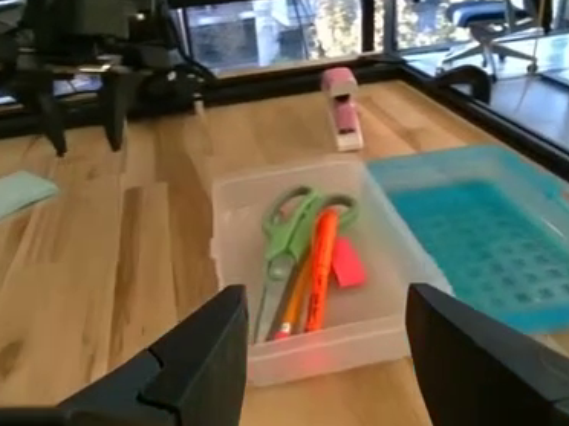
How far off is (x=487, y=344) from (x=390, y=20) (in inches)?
142.16

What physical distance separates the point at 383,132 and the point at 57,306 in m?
0.399

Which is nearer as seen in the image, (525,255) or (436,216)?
(525,255)

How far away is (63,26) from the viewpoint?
1.343ft

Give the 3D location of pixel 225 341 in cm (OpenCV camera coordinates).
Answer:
(-0.9, 2.1, 8.1)

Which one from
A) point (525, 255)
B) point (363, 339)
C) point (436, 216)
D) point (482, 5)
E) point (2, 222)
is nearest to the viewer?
point (363, 339)

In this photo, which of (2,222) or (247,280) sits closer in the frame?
(247,280)

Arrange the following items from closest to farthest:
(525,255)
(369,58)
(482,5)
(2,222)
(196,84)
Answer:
(525,255)
(2,222)
(196,84)
(369,58)
(482,5)

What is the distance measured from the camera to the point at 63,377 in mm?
301

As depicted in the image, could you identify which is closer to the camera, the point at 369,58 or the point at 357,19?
the point at 369,58

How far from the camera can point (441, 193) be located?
448mm

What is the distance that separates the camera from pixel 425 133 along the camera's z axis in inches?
22.68

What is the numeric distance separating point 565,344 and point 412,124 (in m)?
0.361

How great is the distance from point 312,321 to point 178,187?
24.9 cm

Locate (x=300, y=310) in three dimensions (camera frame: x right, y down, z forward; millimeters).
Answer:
(11, 65, 329)

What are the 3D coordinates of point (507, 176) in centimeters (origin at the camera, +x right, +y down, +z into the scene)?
(19.7, -3.2, 44.1)

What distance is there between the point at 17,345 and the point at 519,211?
0.391 metres

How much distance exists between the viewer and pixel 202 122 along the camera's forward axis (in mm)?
660

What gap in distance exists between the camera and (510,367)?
0.067 meters

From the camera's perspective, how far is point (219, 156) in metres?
0.563

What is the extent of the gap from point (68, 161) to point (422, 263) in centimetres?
45.1

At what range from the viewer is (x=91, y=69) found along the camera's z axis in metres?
0.468

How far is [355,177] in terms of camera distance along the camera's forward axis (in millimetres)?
429
